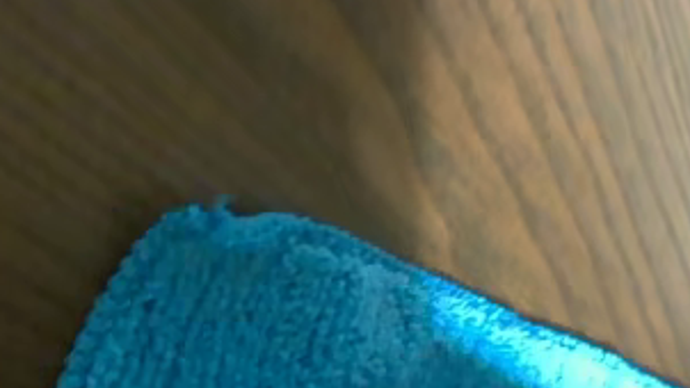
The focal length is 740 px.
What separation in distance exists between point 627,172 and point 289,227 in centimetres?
12.8

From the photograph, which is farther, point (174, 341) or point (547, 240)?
point (547, 240)

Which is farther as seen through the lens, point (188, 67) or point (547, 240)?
point (547, 240)

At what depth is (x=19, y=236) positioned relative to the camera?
9.7 cm

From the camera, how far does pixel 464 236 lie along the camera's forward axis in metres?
0.16

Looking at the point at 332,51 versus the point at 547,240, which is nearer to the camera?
the point at 332,51

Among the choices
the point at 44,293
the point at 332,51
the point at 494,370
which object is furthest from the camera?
the point at 494,370

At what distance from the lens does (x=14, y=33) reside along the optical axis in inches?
3.64

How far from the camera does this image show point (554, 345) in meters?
0.19

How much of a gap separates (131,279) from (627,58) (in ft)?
0.48

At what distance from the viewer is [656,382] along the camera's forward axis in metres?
0.25

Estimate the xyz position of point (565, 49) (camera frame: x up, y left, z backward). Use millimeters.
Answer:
(34, -52, -174)

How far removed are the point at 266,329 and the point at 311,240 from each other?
0.66 inches

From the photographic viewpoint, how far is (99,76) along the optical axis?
0.10 m

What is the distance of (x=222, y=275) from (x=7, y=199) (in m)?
0.03

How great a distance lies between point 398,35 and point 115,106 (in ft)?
0.18

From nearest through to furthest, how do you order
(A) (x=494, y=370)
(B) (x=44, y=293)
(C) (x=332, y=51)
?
(B) (x=44, y=293) < (C) (x=332, y=51) < (A) (x=494, y=370)

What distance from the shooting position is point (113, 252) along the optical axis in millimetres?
106

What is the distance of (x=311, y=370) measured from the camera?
12.7cm

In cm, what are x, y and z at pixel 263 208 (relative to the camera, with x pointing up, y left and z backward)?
(-0.3, 1.3, -12.3)

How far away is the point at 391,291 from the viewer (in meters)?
0.14

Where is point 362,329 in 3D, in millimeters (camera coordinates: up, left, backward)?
(-25, -3, -134)

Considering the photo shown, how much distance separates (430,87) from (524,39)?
3.1 centimetres
